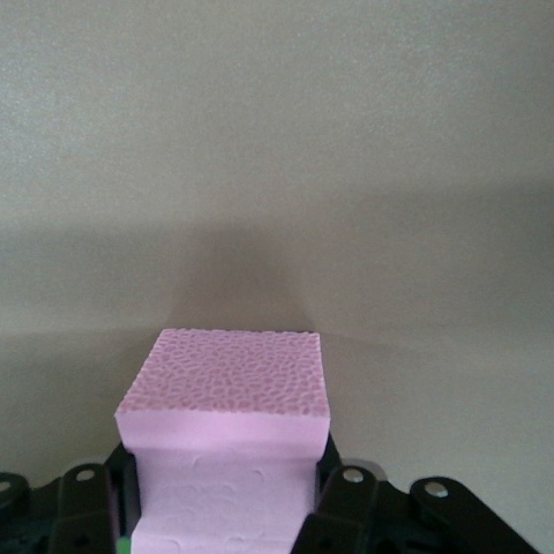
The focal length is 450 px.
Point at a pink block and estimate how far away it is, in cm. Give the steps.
Location: (224, 416)
Edge pixels: (122, 441), (326, 441)
Size in the image = 326 - 122 = 204 px
Physical size ≈ 5.6 cm
Distance = focal length · physical size / size in the image = 450 · 5.6 / 204 = 12.4 cm
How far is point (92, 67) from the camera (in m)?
0.151
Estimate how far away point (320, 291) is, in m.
0.169
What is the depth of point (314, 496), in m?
0.125
